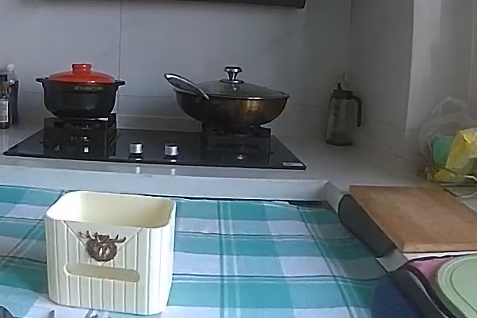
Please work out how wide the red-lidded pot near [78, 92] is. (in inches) Roughly 8.0 inches.
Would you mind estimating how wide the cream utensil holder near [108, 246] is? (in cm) About 16.3 centimetres across.
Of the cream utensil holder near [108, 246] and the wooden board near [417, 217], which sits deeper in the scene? The wooden board is deeper.
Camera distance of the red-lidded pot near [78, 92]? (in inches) 51.8 inches.
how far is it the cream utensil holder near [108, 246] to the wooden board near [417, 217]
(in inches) Just about 21.2 inches.
